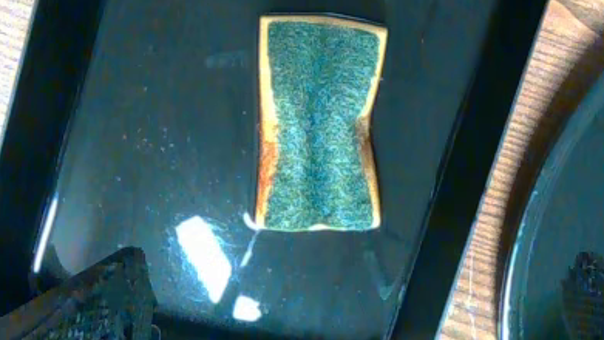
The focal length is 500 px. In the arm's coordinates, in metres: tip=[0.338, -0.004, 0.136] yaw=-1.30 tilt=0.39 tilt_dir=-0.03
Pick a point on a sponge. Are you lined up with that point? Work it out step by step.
Sponge: pixel (322, 122)
Spot straight below the gripper: (320, 154)
Gap right in the image ≈ 0.001 m
Gap up in the image ≈ 0.013 m
Image right, in the arm's axes = (cos(yaw), sin(yaw)) = (cos(-1.30), sin(-1.30)) = (0.267, -0.964)
Image up, in the arm's axes = (-sin(yaw), cos(yaw)) = (0.964, 0.267)
Move = gap right · image right + gap up · image up = 0.001 · (0.267, -0.964) + 0.013 · (0.964, 0.267) = (0.013, 0.003) m
New position = tip + move = (0.338, -0.004) + (0.013, 0.003) = (0.351, -0.001) m
Distance to move = √(0.013² + 0.003²) = 0.013 m
Lined up (within 0.02 m)? 0.013 < 0.02, so yes
